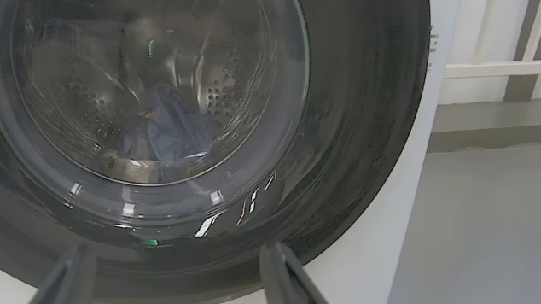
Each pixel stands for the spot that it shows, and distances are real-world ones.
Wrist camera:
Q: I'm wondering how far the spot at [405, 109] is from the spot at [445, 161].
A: Around 1040 mm.
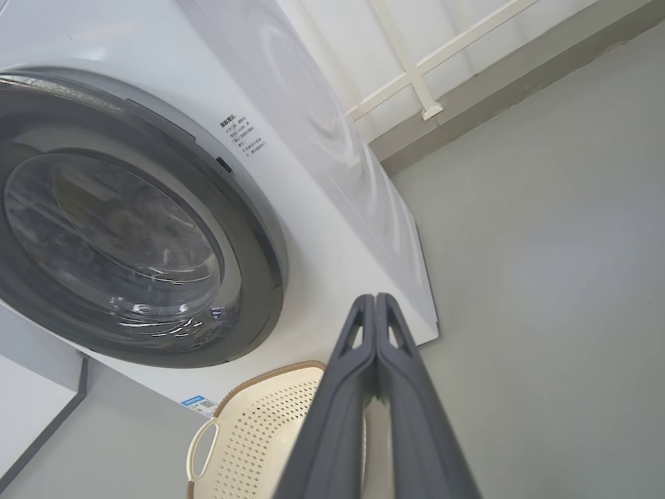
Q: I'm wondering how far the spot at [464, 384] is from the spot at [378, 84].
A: Around 978 mm.
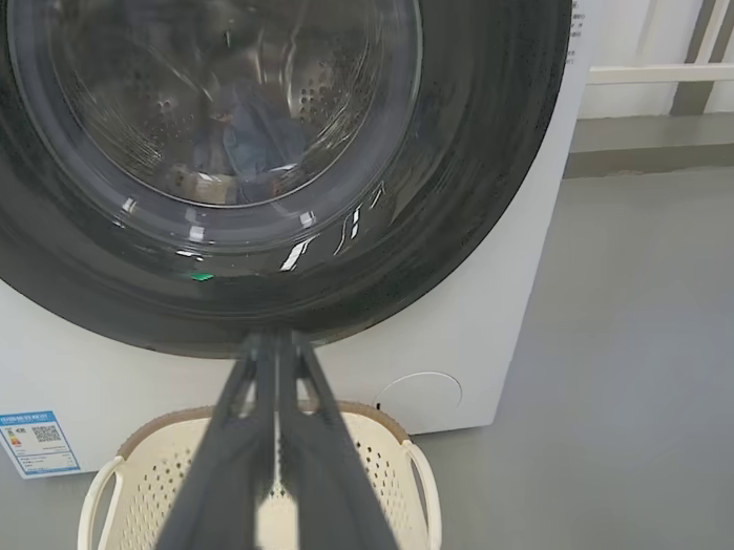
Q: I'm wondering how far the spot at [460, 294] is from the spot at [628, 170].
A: Around 1094 mm.
